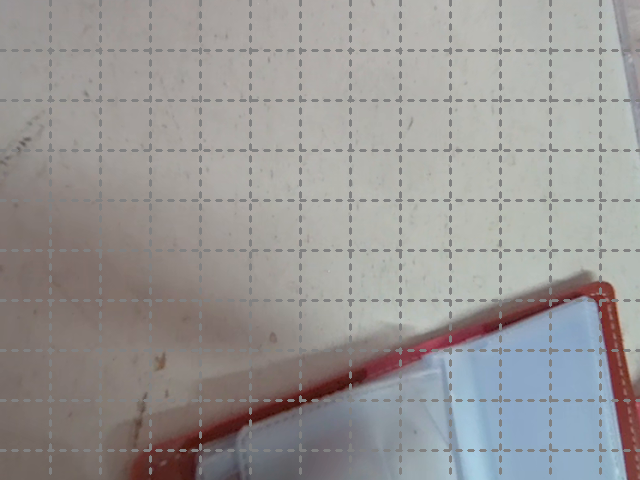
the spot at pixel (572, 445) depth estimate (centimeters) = 16.0
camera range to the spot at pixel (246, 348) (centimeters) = 12.0
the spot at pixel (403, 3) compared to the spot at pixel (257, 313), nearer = spot at pixel (257, 313)
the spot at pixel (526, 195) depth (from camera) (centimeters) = 17.0
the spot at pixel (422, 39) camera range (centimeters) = 15.3
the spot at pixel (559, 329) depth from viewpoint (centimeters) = 16.1
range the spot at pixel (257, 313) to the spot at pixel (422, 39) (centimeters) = 8.6
